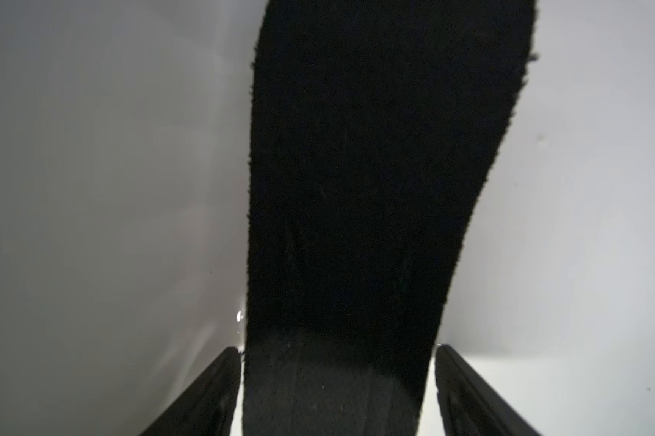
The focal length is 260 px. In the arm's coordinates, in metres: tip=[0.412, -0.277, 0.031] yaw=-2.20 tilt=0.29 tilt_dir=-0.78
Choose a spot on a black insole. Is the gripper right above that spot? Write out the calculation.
Black insole: pixel (360, 184)
Spot straight below the gripper: (334, 357)
Error right in the image ≈ 0.008 m
Error up in the image ≈ 0.060 m
Image right, in the arm's axes = (cos(yaw), sin(yaw)) = (cos(-2.20), sin(-2.20)) = (-0.589, -0.808)
Image up, in the arm's axes = (-sin(yaw), cos(yaw)) = (0.808, -0.589)
Move = error right · image right + error up · image up = 0.008 · (-0.589, -0.808) + 0.060 · (0.808, -0.589) = (0.044, -0.042) m
Target = tip + move = (0.412, -0.277) + (0.044, -0.042) = (0.456, -0.319) m
Distance to move = √(0.044² + (-0.042)²) = 0.061 m
Lined up (within 0.02 m)? 0.061 ≥ 0.02, so no
